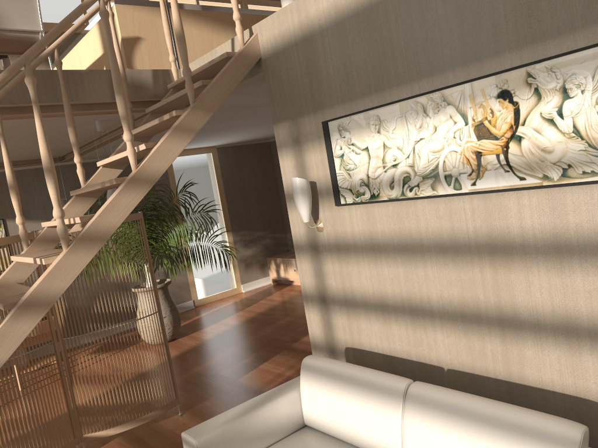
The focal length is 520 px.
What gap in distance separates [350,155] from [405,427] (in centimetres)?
140

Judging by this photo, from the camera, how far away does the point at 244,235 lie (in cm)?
852

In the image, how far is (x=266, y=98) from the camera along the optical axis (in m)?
4.38

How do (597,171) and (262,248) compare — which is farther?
(262,248)

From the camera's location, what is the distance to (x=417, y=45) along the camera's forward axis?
238cm

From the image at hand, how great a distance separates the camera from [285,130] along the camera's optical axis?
10.6 ft

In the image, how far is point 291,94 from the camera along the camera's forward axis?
3130 millimetres

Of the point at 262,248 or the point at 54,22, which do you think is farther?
the point at 262,248

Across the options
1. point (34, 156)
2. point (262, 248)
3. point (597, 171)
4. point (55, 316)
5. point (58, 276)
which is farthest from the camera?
point (262, 248)

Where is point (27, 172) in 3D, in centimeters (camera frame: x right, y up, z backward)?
(-343, 65, -654)

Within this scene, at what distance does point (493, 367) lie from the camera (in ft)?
7.86

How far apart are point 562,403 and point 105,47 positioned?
496 centimetres

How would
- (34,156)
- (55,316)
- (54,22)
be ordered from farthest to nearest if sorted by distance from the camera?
1. (54,22)
2. (34,156)
3. (55,316)

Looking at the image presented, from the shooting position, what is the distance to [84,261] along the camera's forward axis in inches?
101

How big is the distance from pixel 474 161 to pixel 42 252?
2.44 metres

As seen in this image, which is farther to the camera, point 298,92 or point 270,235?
point 270,235

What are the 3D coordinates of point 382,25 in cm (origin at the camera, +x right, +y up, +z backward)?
(40, 97, -251)

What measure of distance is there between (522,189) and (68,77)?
302cm

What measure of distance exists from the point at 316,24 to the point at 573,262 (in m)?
1.79

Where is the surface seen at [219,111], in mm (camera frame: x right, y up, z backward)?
(-712, 1011, -4659)

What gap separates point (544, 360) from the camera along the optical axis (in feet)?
7.20

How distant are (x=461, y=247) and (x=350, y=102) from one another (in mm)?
966

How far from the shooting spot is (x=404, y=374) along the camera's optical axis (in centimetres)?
284
